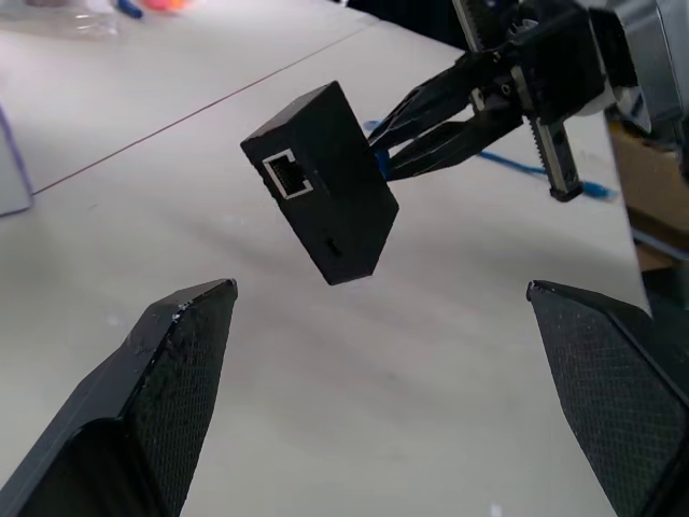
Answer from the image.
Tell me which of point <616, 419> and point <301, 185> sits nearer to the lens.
point <616, 419>
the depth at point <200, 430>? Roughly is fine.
78 mm
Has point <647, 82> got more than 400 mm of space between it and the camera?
no
